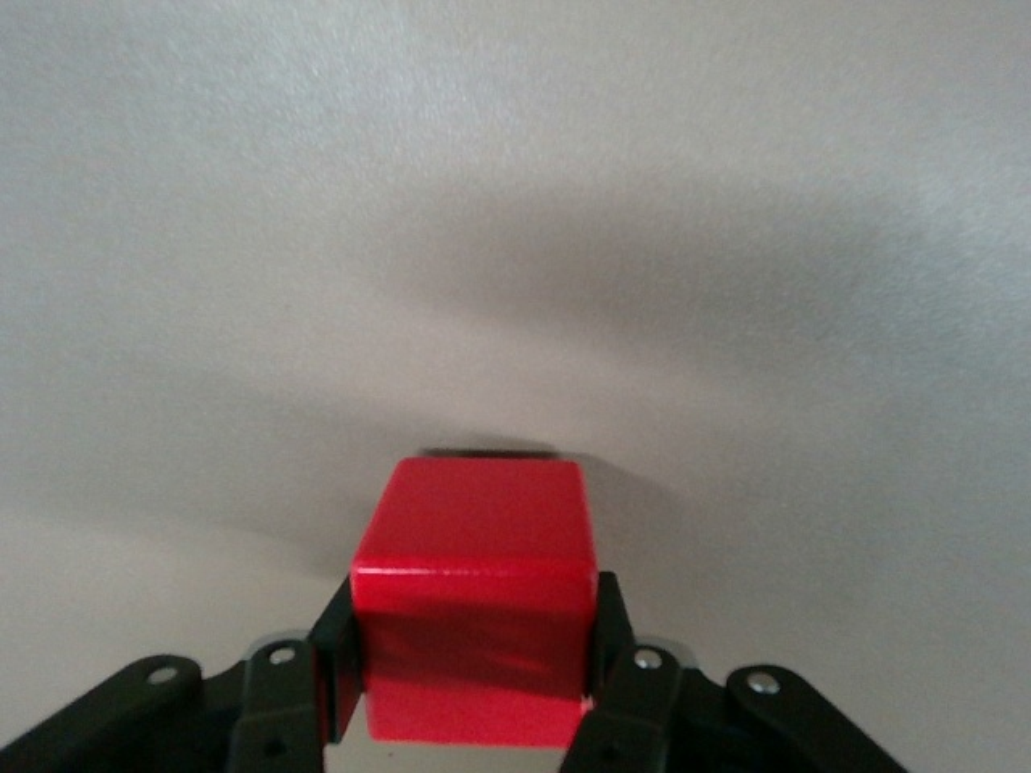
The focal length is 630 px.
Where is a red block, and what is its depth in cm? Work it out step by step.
Location: (476, 549)
Edges: (353, 602), (595, 602)
Size in pixels = 595 - 353 = 242 px
Physical size ≈ 4.8 cm
Depth = focal length · physical size / size in pixels = 630 · 4.8 / 242 = 12.5 cm
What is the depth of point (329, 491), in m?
0.18
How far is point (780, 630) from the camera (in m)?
0.19
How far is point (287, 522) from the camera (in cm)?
18.7
